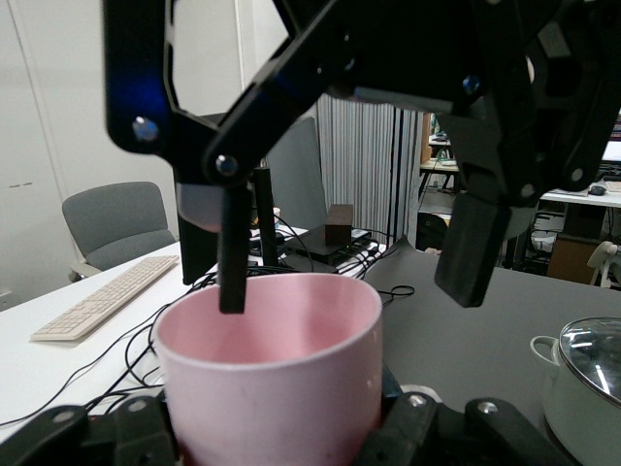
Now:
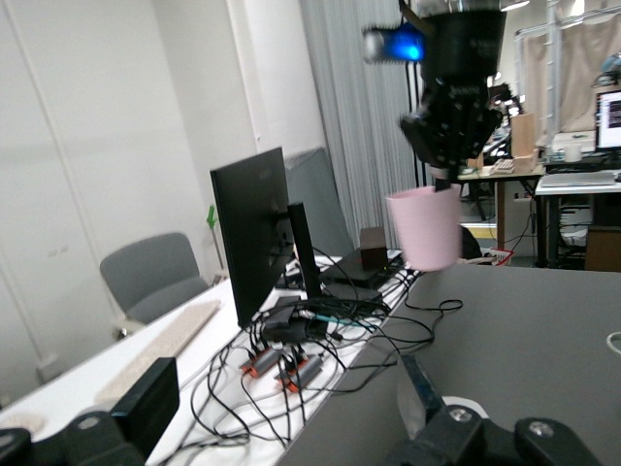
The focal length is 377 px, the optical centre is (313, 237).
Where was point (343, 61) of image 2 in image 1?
hidden
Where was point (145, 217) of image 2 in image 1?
[119, 163]
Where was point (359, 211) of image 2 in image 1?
[339, 187]
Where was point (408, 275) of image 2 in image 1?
[369, 256]
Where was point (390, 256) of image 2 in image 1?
[354, 235]
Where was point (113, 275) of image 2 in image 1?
[75, 216]
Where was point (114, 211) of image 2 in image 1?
[86, 151]
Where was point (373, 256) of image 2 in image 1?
[336, 233]
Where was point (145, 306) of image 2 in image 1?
[106, 252]
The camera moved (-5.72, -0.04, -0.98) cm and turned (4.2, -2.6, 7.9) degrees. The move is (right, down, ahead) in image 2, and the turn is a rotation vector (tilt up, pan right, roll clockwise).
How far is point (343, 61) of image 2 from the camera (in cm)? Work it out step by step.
Match in image 1: hidden, so can't triangulate
Depth by eye ≈ 238.2 cm
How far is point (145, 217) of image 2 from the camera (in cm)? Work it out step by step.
Match in image 1: (119, 163)
Lens distortion: small
With the camera's turn undone = (119, 163) rotated by (-4.2, 2.6, -7.9) degrees = (136, 218)
Disparity in x = 136 − 145 = -9 px, too small to triangulate
Depth by eye ≈ 233.3 cm
